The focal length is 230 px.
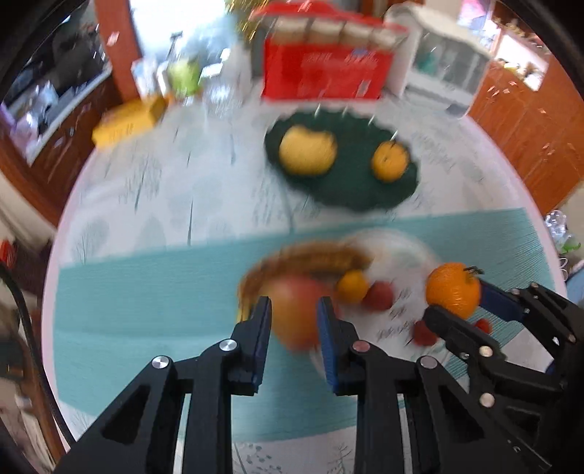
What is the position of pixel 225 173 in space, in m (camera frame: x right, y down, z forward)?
(-0.095, -0.108, 0.307)

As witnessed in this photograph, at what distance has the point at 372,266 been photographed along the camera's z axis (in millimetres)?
247

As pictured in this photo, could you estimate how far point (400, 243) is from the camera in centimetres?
26.2

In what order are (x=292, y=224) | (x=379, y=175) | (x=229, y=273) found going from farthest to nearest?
(x=379, y=175) > (x=292, y=224) > (x=229, y=273)

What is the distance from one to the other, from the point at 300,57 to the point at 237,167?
0.248 metres

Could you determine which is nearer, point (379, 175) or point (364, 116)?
point (379, 175)

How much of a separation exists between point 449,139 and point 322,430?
0.608 m

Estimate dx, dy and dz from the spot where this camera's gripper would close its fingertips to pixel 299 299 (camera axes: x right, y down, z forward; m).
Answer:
(0.007, 0.007, 0.045)

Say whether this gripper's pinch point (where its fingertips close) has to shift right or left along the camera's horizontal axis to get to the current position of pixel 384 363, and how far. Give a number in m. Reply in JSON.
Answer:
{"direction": "right", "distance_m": 0.035}

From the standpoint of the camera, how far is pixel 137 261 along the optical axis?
0.241m

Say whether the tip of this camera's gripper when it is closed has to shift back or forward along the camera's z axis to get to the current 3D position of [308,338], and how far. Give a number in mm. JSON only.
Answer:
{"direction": "forward", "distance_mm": 33}

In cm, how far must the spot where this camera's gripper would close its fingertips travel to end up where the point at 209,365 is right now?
6.9

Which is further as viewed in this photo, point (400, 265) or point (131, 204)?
point (131, 204)

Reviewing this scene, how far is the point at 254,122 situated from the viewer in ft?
1.212

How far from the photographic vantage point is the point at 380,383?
60mm

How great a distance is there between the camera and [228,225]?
10.49 inches

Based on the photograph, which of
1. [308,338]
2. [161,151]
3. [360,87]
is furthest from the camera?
[360,87]

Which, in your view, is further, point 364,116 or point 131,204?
point 364,116

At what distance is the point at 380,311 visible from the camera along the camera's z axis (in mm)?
207

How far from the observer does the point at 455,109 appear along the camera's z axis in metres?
0.414

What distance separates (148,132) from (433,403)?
0.567 m

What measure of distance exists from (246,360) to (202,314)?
6.46 inches

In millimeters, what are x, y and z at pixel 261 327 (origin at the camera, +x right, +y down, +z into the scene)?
(-13, 35, 94)

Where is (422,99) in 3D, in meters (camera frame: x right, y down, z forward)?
(0.343, -0.382, 0.413)

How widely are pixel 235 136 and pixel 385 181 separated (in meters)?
0.257

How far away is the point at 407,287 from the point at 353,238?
8.9 cm

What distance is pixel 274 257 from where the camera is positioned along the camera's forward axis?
0.213 metres
